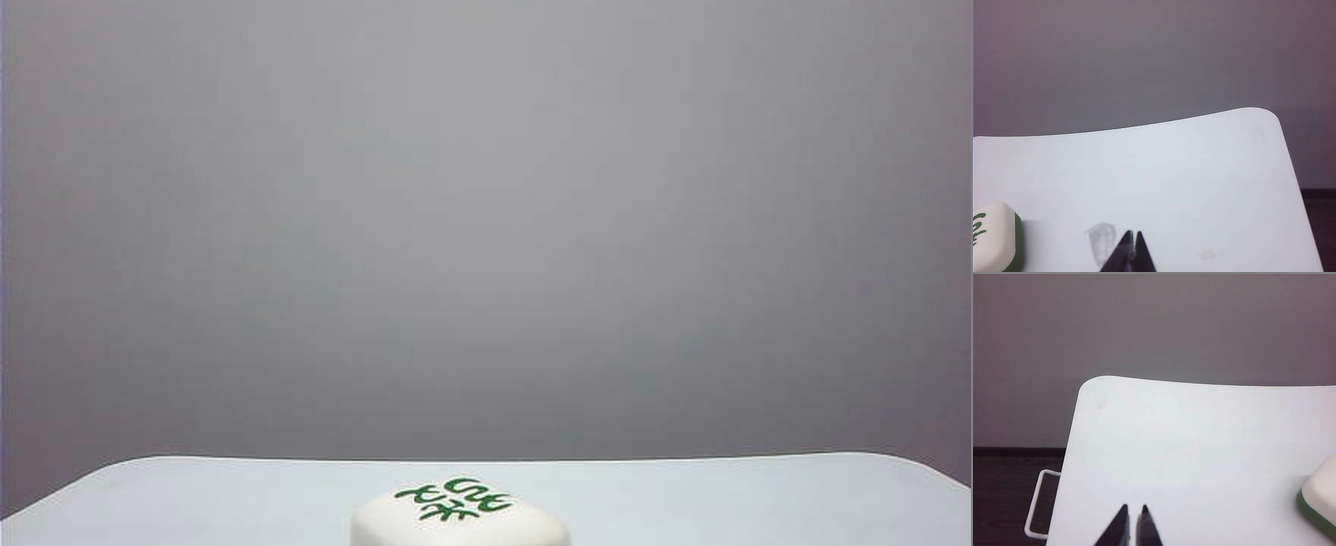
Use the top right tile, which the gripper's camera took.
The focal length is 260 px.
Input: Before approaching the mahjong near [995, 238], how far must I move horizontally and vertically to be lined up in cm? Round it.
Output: left: 18 cm and down: 17 cm
